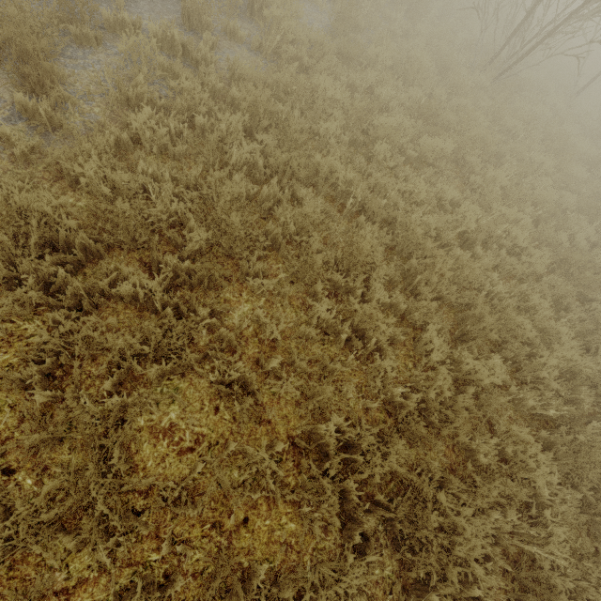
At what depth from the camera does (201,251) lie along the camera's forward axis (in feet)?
12.0

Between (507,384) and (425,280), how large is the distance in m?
1.86

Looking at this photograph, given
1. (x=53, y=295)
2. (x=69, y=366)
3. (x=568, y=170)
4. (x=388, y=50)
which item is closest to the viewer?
(x=69, y=366)

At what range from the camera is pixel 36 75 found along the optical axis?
138 inches

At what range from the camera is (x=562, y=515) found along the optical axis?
328 cm

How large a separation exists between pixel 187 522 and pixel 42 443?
128cm

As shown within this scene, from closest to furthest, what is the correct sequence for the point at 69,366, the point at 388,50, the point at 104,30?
1. the point at 69,366
2. the point at 104,30
3. the point at 388,50

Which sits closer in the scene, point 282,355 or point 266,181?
point 282,355

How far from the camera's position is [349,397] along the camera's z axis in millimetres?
3473

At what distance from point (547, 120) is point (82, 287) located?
44.8ft

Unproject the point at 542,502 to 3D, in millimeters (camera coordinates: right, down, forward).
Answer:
(2824, 2364, 3510)

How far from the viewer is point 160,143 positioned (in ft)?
13.4

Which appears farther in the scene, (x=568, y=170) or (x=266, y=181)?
(x=568, y=170)

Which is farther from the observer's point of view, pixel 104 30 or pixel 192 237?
pixel 104 30

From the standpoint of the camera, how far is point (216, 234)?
11.6 ft

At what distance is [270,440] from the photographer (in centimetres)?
300

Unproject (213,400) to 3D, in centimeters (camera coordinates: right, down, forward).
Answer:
(-87, 100, 299)

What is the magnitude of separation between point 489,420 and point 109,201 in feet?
18.1

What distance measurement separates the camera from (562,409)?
13.3ft

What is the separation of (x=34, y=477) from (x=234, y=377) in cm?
165

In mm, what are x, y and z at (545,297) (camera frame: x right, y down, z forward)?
(4315, -58, 5301)

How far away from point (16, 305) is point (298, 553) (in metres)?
3.23

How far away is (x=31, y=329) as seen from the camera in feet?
9.03
